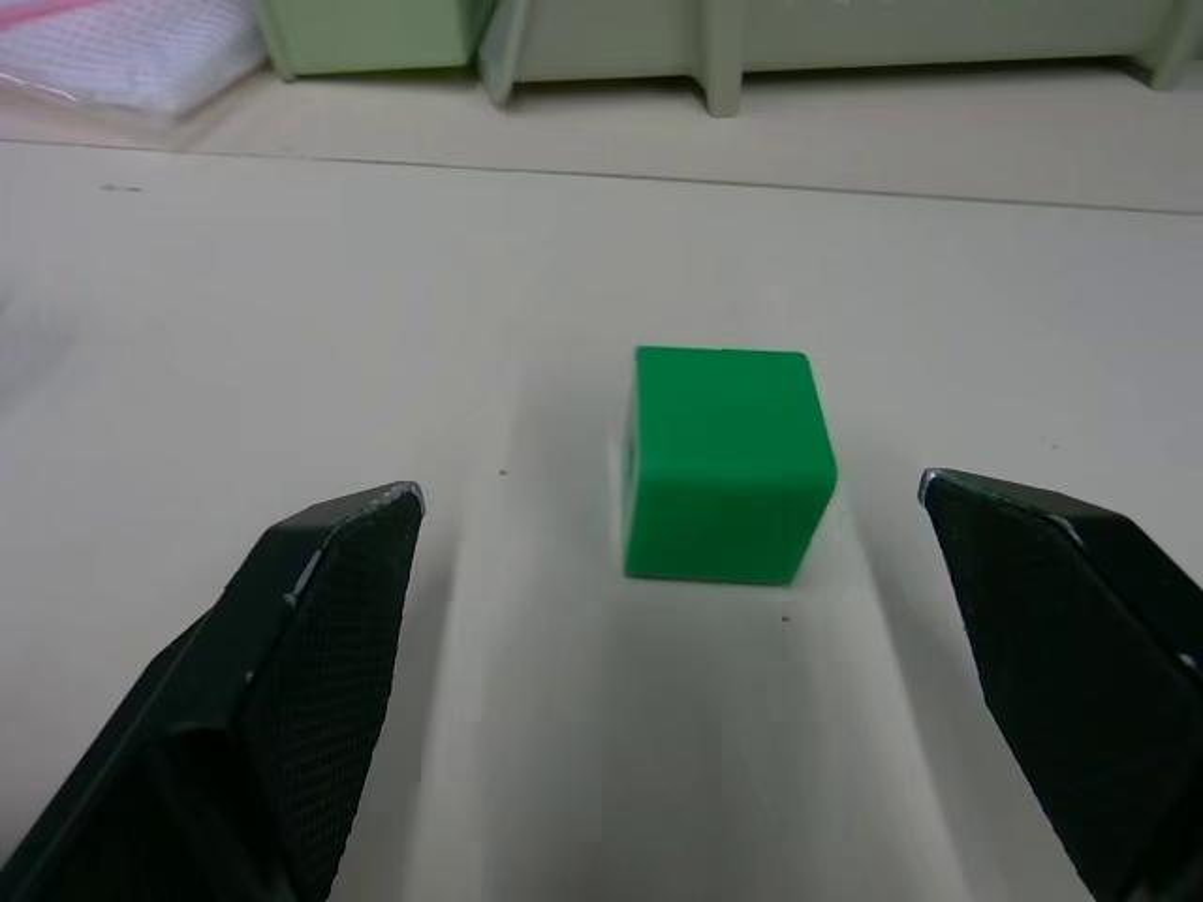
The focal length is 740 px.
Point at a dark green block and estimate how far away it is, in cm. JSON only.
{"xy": [728, 463], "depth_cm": 9.7}
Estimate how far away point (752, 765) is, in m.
0.096
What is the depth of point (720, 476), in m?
0.097
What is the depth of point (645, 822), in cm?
9.0
